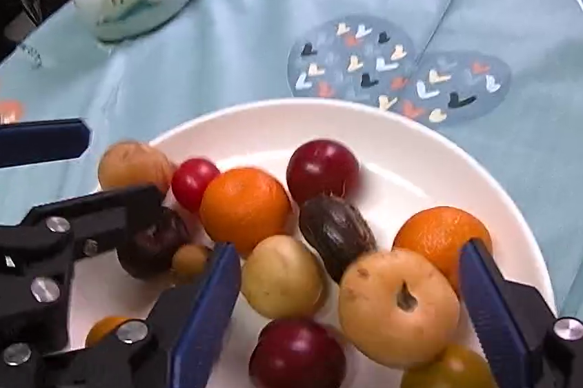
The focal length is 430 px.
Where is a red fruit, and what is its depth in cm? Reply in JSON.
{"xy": [321, 166], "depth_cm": 20.8}
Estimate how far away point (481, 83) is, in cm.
29.0
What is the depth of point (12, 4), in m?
1.923
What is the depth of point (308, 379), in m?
0.142
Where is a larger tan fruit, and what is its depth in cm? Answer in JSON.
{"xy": [397, 307], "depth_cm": 14.5}
